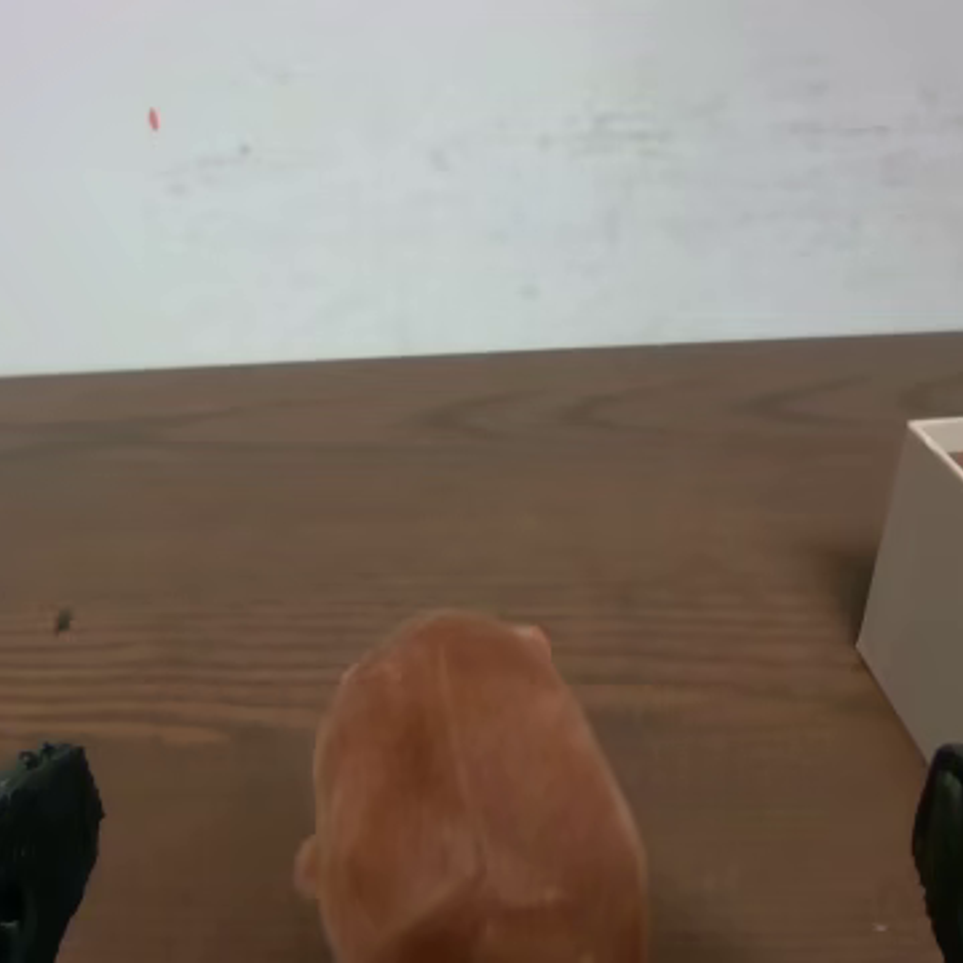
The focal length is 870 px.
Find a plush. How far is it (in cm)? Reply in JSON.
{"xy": [472, 865], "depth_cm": 20.1}
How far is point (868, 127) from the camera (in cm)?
53.9
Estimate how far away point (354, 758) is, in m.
0.220
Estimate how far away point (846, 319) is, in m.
0.606
